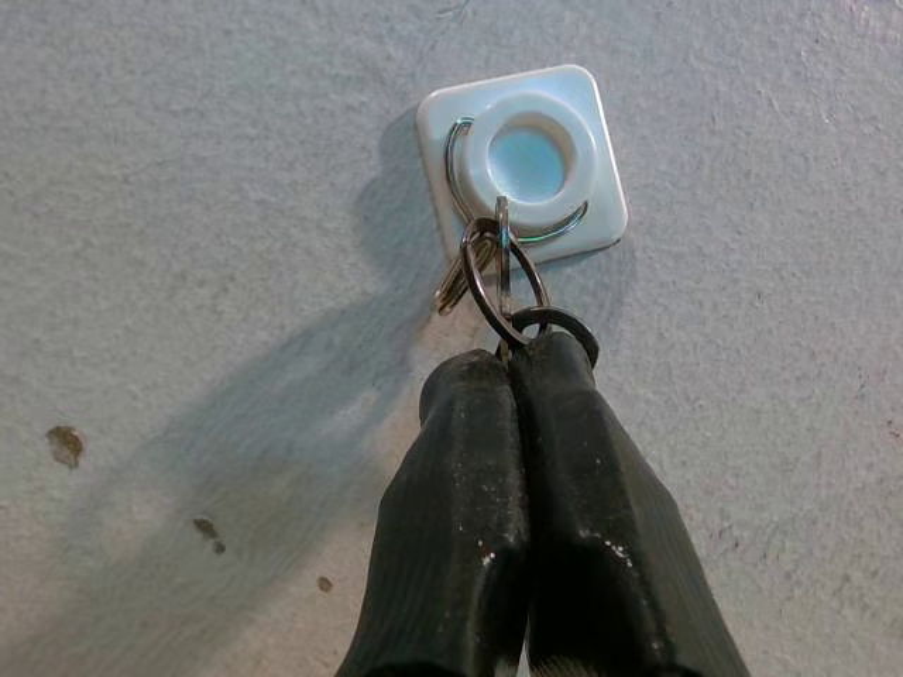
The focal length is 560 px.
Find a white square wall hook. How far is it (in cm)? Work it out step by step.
Position in the image: (531, 144)
Edges: (499, 78), (542, 259)
Size in the image = √((542 - 499)² + (259 - 78)²) = 186 px
Physical size ≈ 4.4 cm
Depth = focal length × physical size / size in the image = 560 × 4.4 / 186 = 13.2 cm
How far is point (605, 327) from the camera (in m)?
0.14
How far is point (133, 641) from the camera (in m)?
0.13
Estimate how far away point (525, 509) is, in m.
0.06
